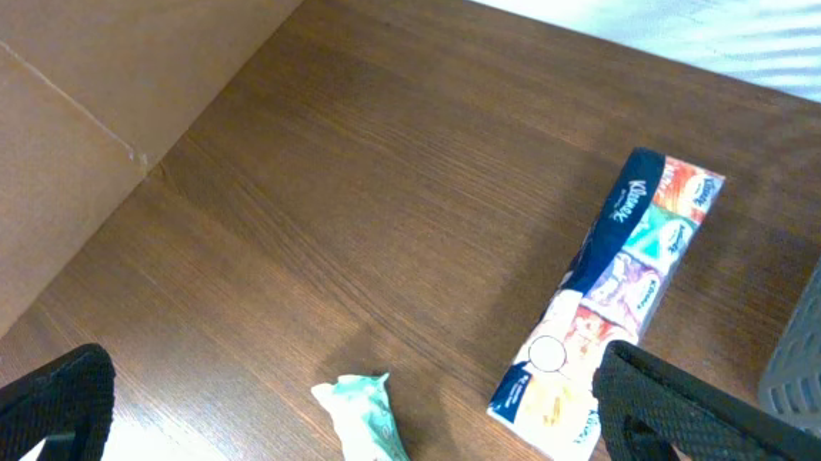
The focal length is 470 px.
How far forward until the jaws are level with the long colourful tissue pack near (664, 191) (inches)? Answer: 11.0in
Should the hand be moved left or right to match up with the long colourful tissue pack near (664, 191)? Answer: Right
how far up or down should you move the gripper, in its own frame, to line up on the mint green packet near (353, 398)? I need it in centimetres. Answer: 23.6cm down
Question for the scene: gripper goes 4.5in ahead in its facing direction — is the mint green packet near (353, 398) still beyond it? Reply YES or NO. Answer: YES
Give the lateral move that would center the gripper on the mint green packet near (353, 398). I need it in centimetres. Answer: 1.5cm left
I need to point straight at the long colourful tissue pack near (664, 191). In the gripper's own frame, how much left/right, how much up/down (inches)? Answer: 9.6in right, then 3.4in down
